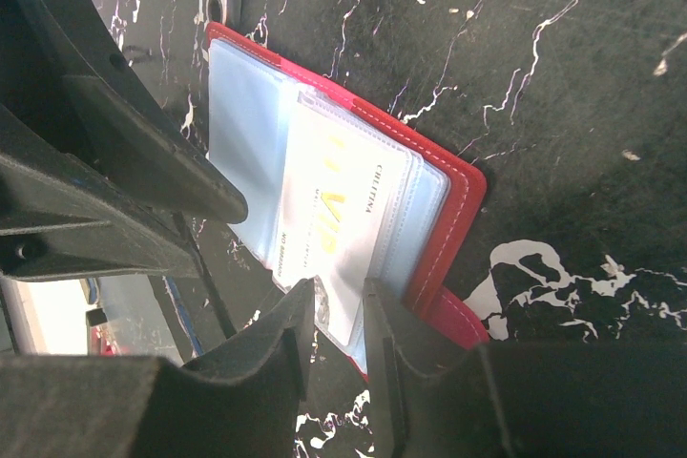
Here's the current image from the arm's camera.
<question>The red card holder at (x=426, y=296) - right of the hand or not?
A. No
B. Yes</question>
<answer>B. Yes</answer>
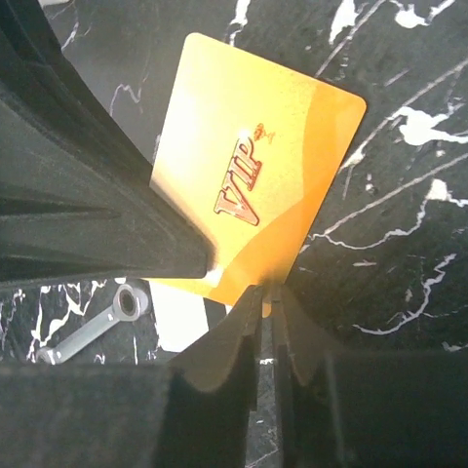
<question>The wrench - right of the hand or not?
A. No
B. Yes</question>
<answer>A. No</answer>
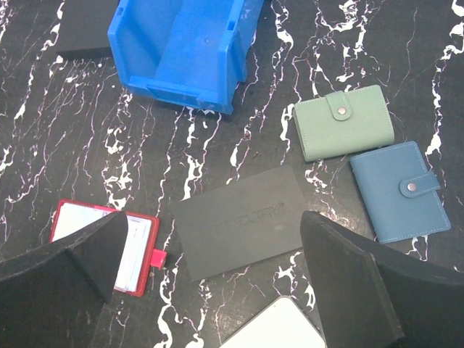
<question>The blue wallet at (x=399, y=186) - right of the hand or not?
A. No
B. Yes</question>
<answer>B. Yes</answer>
